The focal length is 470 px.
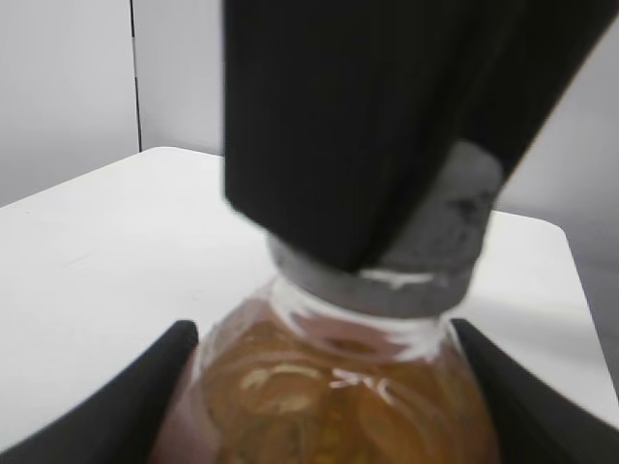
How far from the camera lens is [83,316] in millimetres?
344

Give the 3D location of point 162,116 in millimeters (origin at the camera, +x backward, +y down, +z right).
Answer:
(-724, -151, -223)

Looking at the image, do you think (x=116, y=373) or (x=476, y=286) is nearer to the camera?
(x=116, y=373)

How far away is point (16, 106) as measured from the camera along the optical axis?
1.877ft

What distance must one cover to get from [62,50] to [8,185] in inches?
7.11

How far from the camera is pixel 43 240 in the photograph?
43.6cm

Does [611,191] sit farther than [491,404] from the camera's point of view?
Yes

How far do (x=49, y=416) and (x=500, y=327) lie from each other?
0.314 metres

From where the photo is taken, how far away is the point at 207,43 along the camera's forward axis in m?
0.652

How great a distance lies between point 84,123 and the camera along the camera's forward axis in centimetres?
66.3

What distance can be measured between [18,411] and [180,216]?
0.271 meters

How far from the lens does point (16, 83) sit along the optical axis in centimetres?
56.3

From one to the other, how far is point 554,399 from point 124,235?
0.436m

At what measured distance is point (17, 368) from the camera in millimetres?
292

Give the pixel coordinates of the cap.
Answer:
(435, 243)

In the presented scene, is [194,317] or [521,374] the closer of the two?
[521,374]

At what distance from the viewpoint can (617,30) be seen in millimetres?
489

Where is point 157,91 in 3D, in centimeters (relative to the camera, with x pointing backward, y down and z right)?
(-71.0, -18.5, -22.6)
